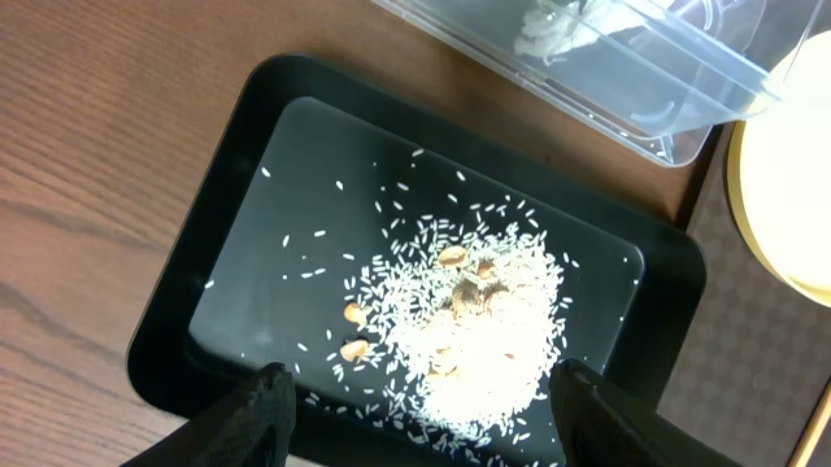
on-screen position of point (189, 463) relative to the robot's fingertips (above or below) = below
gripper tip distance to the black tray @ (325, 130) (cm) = 18.3
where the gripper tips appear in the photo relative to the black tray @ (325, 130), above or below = below
